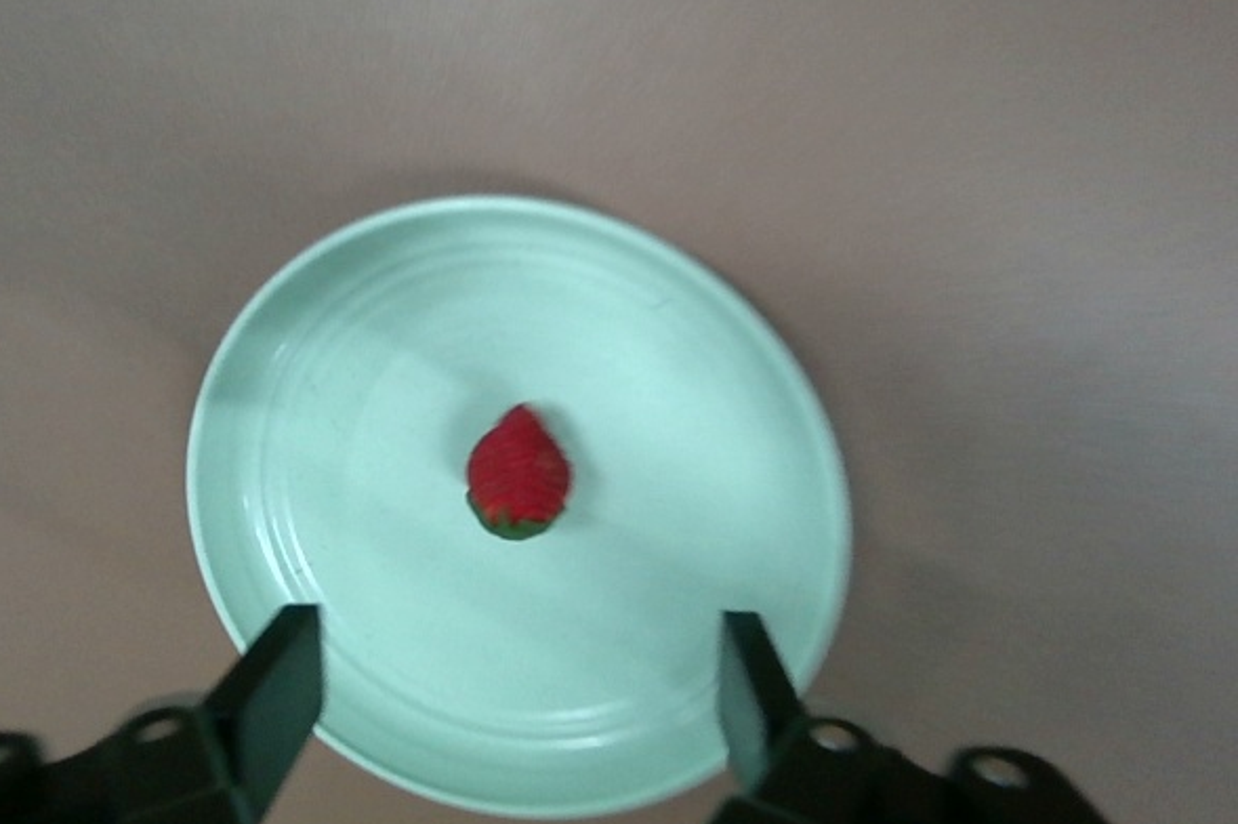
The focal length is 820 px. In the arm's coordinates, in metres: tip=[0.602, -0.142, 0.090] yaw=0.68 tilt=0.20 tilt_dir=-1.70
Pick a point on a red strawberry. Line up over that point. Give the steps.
Red strawberry: pixel (516, 465)
Spot straight below the gripper: (582, 491)
Error right in the image ≈ -0.016 m
Error up in the image ≈ 0.017 m
Image right, in the arm's axes = (cos(yaw), sin(yaw)) = (cos(0.68), sin(0.68)) = (0.778, 0.629)
Image up, in the arm's axes = (-sin(yaw), cos(yaw)) = (-0.629, 0.778)
Move = error right × image right + error up × image up = -0.016 × (0.778, 0.629) + 0.017 × (-0.629, 0.778) = (-0.023, 0.003) m
New position = tip + move = (0.602, -0.142) + (-0.023, 0.003) = (0.579, -0.139) m
Distance to move = √((-0.023)² + 0.003²) = 0.023 m
Lined up before the move (within 0.02 m)? 0.023 ≥ 0.02, so no
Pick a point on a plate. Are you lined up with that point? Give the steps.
Plate: pixel (520, 677)
Spot straight below the gripper: (582, 491)
Error right in the image ≈ -0.022 m
Error up in the image ≈ -0.067 m
Image right, in the arm's axes = (cos(yaw), sin(yaw)) = (cos(0.68), sin(0.68)) = (0.778, 0.629)
Image up, in the arm's axes = (-sin(yaw), cos(yaw)) = (-0.629, 0.778)
Move = error right × image right + error up × image up = -0.022 × (0.778, 0.629) + (-0.067) × (-0.629, 0.778) = (0.025, -0.066) m
New position = tip + move = (0.602, -0.142) + (0.025, -0.066) = (0.627, -0.208) m
Distance to move = √(0.025² + (-0.066)²) = 0.071 m
Lined up (within 0.02 m)? 0.071 ≥ 0.02, so no
